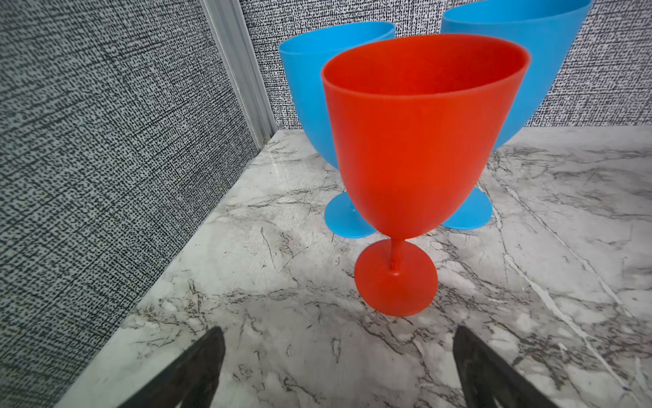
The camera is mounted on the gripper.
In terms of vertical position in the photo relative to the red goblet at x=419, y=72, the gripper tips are further down.
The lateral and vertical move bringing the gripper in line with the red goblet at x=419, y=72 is 49 mm right and 94 mm up.
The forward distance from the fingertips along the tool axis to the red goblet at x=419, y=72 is 84 mm.
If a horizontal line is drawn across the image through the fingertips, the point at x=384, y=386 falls below it.
